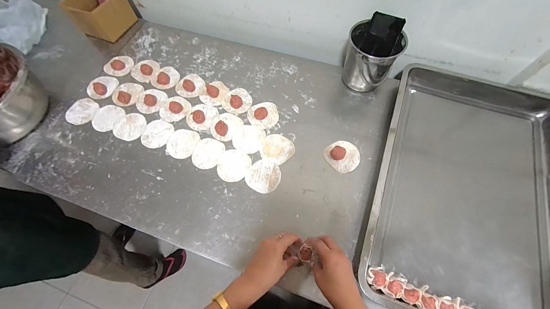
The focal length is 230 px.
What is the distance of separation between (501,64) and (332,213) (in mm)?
573

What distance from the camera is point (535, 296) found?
0.438 meters

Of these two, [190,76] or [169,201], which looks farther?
[190,76]

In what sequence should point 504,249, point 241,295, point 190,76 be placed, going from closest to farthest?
point 241,295 → point 504,249 → point 190,76

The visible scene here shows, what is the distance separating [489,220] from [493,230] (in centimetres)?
2.2

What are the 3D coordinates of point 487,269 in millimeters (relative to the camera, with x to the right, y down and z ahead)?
(436, 235, 473)

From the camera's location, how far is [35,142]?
60.1 cm

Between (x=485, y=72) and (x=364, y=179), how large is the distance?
1.458 feet

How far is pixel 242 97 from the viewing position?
65.0 cm

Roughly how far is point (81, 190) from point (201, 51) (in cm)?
50.1

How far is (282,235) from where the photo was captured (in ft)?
1.475

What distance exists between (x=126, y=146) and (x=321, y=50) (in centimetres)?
60.9

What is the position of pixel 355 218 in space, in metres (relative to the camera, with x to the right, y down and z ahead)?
(0.177, 0.140, 0.506)

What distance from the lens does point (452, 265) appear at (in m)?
0.478

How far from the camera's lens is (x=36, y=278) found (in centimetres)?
66.5

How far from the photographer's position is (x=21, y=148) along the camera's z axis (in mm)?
595

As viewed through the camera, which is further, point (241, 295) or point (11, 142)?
point (11, 142)

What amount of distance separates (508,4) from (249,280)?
2.512 feet

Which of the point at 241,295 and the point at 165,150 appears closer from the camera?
the point at 241,295

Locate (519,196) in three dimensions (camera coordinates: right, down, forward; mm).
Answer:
(560, 96, 529)

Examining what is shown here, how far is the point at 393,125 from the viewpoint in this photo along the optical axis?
1.804 feet

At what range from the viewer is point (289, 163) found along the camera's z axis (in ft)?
1.845

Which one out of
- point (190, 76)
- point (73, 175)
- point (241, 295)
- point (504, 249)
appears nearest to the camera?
point (241, 295)
